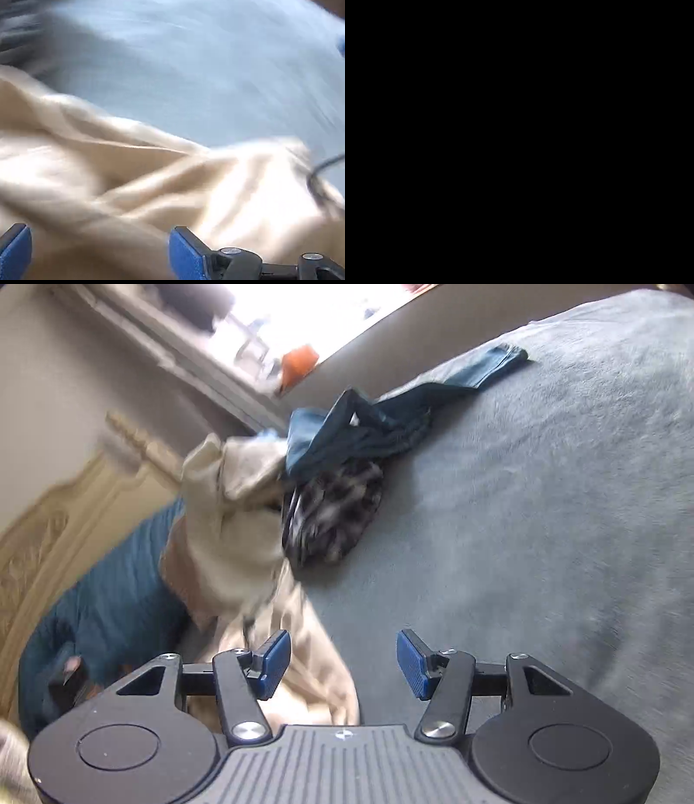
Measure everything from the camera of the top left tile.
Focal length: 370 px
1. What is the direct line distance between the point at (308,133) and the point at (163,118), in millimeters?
191 millimeters
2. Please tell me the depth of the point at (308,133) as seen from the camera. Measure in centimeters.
45.2 centimeters
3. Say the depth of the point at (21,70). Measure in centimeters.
36.4 centimeters
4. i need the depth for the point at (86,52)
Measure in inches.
18.2 inches
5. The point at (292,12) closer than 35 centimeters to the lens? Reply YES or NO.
NO
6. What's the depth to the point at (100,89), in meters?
0.408 meters
